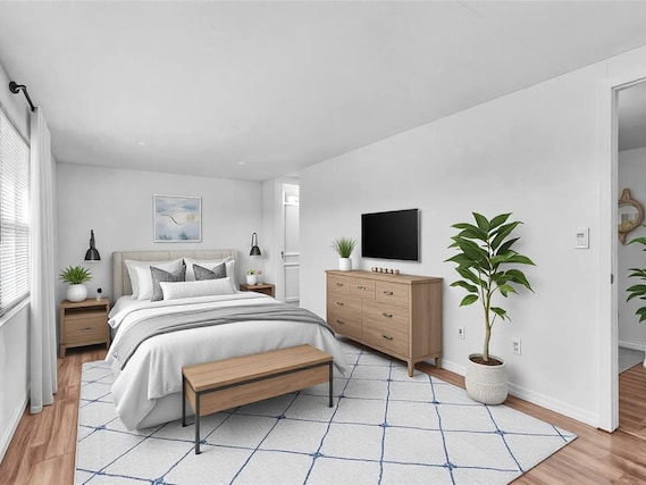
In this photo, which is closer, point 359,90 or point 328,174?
point 359,90

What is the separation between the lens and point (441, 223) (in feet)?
11.7

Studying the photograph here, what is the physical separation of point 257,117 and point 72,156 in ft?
9.15

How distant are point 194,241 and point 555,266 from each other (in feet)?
16.0

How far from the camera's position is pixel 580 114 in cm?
257

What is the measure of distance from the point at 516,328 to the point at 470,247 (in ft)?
2.49

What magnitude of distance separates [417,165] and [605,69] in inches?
64.8

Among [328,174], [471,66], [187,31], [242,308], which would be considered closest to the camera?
[187,31]

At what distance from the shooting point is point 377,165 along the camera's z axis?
4.26 m

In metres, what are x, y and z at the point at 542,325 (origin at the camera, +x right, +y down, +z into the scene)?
(1.62, 0.61, 2.79)

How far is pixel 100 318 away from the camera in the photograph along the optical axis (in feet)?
14.8

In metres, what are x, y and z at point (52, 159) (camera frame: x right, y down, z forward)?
(-3.22, -0.99, 4.48)

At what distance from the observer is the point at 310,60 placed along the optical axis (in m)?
2.35

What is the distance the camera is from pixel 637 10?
6.32 feet

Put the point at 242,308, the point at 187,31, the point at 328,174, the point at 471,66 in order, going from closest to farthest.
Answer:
the point at 187,31 < the point at 471,66 < the point at 242,308 < the point at 328,174

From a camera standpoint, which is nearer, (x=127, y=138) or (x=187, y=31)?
(x=187, y=31)

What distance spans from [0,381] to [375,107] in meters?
3.17

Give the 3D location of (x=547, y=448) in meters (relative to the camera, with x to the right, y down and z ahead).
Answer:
(1.34, 1.22, 2.25)

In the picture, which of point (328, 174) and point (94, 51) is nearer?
point (94, 51)

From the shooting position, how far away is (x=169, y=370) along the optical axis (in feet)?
8.31

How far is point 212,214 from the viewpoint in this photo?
606 cm

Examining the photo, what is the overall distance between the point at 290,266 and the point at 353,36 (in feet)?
16.0

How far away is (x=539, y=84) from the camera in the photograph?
2.79m
